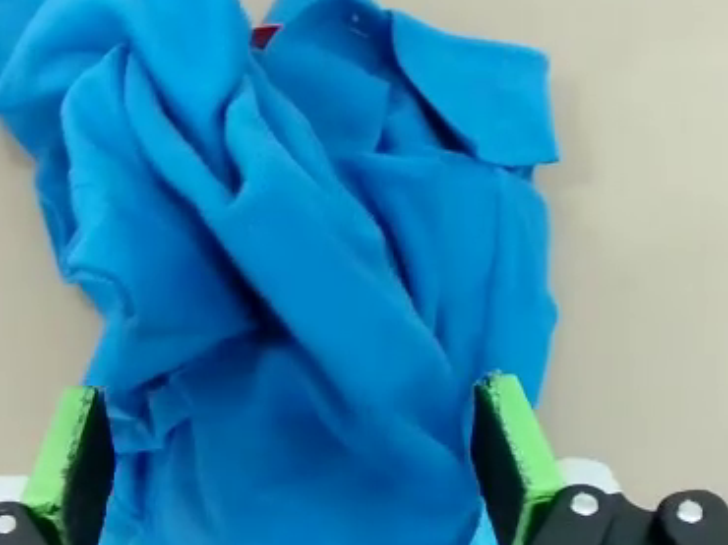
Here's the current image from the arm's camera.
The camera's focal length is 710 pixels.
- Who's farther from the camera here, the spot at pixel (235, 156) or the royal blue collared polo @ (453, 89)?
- The royal blue collared polo @ (453, 89)
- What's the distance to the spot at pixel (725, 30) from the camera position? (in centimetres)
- Approx. 32.2 centimetres
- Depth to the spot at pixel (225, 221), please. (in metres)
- Approx. 0.155 metres
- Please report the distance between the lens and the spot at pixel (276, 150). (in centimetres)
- Approx. 15.7 centimetres
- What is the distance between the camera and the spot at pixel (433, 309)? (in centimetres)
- Approx. 21.1 centimetres
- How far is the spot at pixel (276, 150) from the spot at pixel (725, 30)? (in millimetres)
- Approx. 282 millimetres
